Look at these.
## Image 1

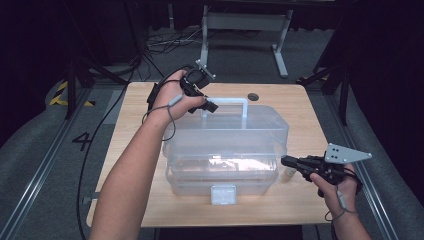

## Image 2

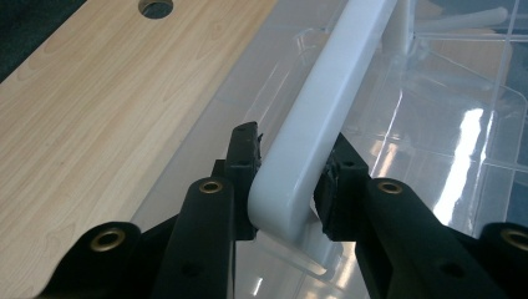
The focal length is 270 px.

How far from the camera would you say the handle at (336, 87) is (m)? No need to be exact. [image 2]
0.10
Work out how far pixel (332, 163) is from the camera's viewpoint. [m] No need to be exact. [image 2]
0.09
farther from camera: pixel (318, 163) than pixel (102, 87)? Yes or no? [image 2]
No
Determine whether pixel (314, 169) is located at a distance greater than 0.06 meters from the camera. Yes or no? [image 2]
Yes
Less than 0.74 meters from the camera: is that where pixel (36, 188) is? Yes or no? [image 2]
Yes
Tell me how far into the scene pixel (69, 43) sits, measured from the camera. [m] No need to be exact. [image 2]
0.36
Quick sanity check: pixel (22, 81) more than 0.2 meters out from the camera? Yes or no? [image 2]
Yes
